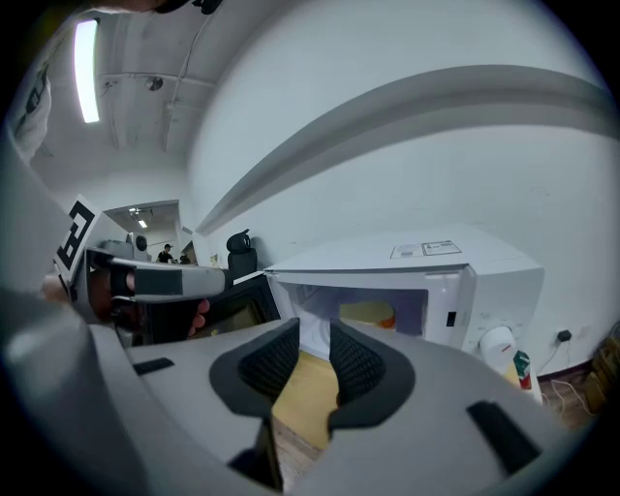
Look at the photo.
The scene depth at the surface at x=431, y=344 is 56 mm.
Of the pair the surface at x=208, y=246 and the surface at x=324, y=133, the one farther out is the surface at x=208, y=246.
Judging by eye, the surface at x=336, y=127 is 561 mm from the camera.
The distance from the surface at x=336, y=127 to the surface at x=243, y=273 is 1099 mm.
Measured point to point, the surface at x=232, y=325 and the surface at x=324, y=133 are 821 mm apart.
The estimated depth of the surface at x=232, y=325 from the camera is 273 mm.
